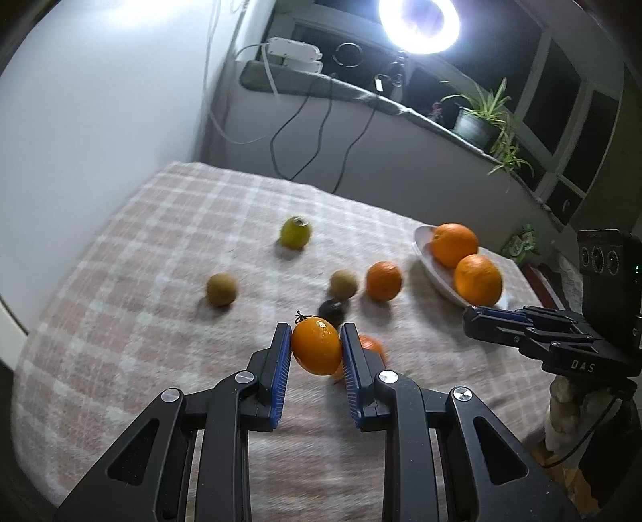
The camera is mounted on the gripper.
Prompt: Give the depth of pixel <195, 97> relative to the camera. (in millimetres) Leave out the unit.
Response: 367

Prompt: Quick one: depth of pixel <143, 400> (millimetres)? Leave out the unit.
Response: 111

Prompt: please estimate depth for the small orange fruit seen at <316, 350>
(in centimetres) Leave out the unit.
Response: 10.8

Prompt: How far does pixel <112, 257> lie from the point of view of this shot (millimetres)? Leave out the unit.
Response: 177

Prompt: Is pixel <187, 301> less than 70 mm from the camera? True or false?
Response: false

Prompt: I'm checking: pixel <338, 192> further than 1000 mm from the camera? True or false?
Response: false

